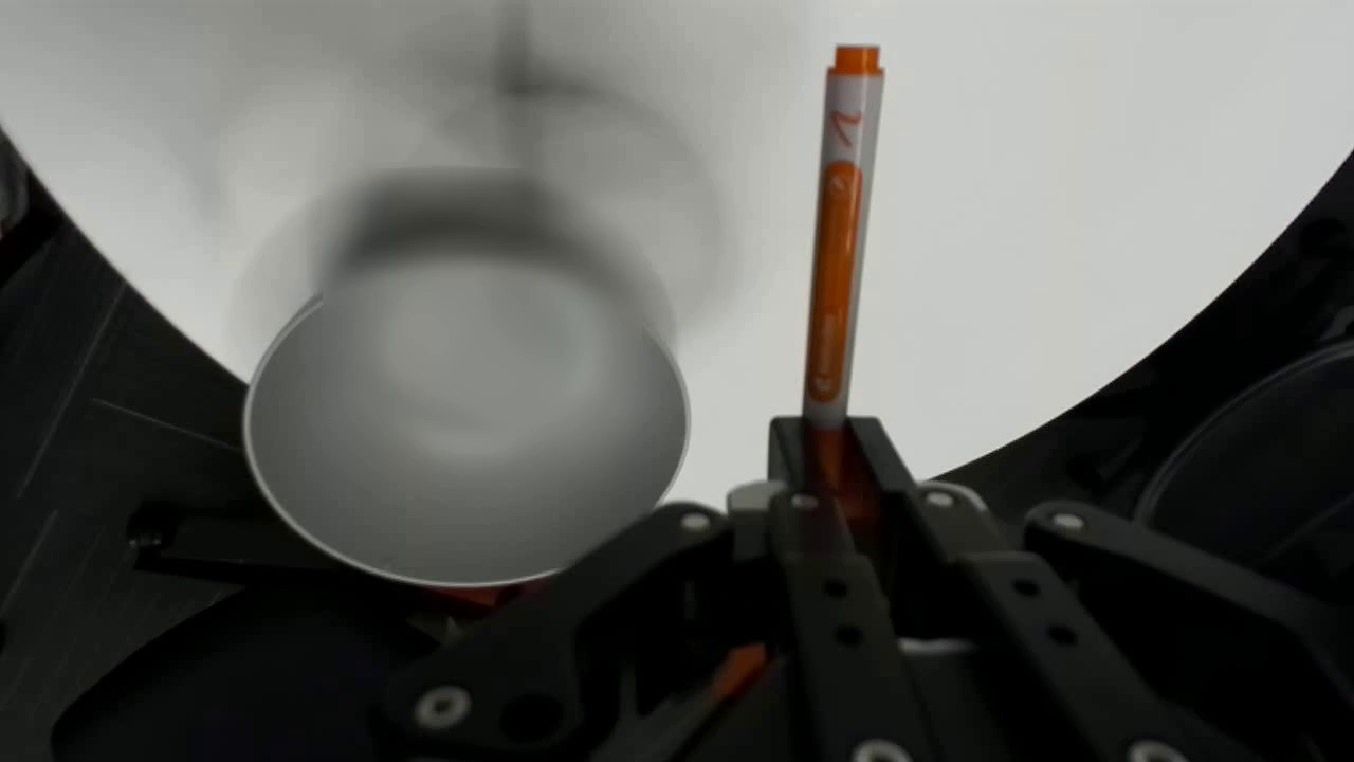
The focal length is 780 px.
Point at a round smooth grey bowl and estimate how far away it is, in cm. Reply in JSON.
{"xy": [468, 398], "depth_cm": 37.3}
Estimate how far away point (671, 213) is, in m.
0.346
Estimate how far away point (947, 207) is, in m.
0.373
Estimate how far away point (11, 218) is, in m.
0.903
